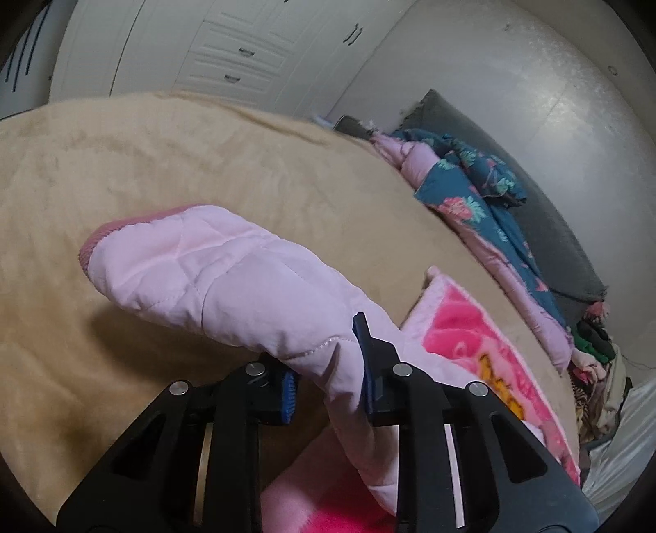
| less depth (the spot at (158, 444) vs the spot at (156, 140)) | the spot at (158, 444) |
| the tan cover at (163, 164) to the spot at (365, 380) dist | 0.372 metres |
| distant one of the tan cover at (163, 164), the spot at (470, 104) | the spot at (470, 104) |
